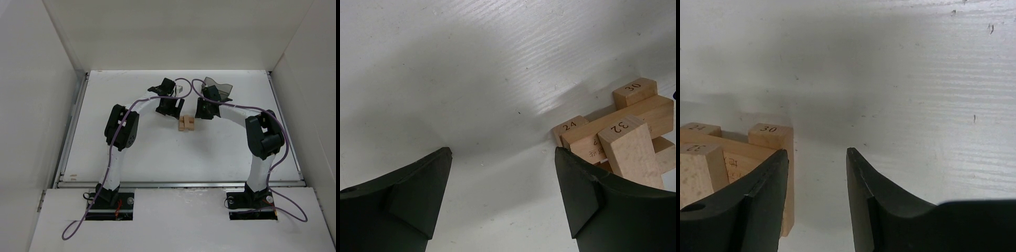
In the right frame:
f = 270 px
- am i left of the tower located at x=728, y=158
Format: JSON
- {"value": false}
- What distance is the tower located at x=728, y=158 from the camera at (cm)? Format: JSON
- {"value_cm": 15.8}
